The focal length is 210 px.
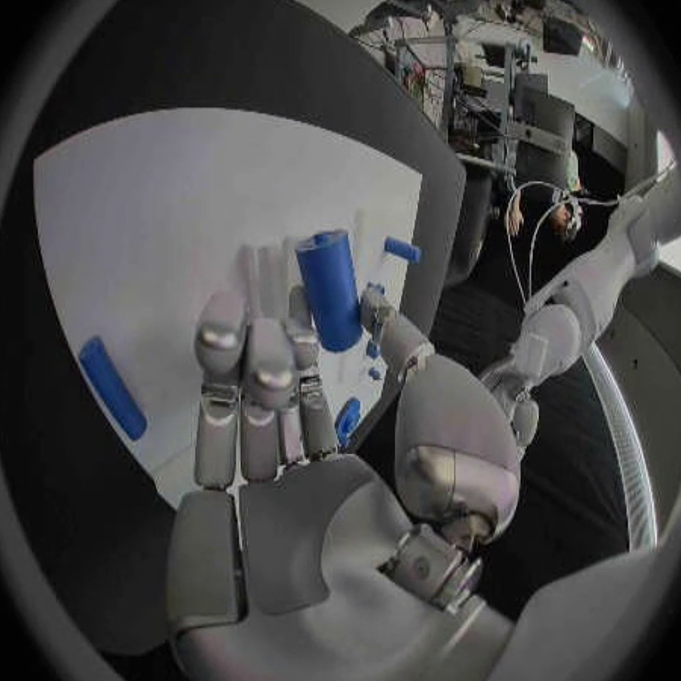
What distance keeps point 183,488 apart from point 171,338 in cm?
11.1

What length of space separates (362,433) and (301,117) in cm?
49.4

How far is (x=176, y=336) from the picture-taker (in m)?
0.092

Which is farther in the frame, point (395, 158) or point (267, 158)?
point (395, 158)

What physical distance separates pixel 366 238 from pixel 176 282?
0.547ft

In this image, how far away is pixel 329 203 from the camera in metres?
0.141

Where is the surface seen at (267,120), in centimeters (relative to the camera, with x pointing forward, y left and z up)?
(8.3, 4.1, 9.9)

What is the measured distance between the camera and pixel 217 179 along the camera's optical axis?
7.9 cm

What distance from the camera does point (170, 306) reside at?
0.084 meters

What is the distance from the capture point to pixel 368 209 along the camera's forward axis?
179 millimetres

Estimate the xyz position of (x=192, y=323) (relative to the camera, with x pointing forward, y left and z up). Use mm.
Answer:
(98, 84, 8)

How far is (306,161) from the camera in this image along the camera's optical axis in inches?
4.43

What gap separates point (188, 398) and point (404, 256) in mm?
224

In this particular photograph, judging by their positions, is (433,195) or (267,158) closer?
(267,158)

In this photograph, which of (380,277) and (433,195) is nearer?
(380,277)

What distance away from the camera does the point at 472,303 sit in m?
2.186

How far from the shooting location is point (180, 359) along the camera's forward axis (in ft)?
0.321
